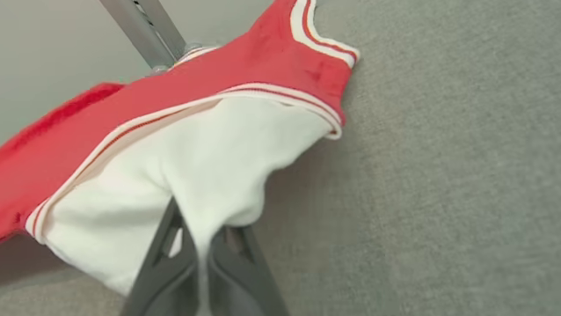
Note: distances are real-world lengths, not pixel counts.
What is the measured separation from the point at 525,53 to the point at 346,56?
0.077m

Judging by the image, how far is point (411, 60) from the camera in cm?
24.0

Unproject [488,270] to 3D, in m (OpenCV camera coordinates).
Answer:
(0.065, 0.036, 0.154)

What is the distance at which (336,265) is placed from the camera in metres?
0.172

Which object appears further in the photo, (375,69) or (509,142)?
(375,69)

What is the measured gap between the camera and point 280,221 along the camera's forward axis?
0.194 metres

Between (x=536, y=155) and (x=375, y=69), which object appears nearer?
(x=536, y=155)

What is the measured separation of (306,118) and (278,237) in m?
0.062

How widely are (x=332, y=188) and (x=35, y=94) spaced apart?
682 mm

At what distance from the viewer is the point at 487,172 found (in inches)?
7.05

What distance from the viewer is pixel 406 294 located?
15.6 cm

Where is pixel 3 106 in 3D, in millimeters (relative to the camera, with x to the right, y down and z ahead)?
(-497, -95, 703)

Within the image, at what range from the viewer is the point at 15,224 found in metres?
0.190

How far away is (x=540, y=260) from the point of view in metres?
0.151

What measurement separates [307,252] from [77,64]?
0.628 meters

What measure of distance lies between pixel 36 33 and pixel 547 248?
697 mm

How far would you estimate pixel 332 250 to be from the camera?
6.97 inches

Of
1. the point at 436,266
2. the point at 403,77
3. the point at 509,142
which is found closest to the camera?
the point at 436,266

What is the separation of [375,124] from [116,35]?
1.807 feet

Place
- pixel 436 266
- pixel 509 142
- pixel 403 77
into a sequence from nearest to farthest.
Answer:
pixel 436 266 < pixel 509 142 < pixel 403 77

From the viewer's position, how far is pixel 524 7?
0.238 meters

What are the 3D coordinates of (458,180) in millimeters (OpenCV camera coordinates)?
(65, 9, 181)
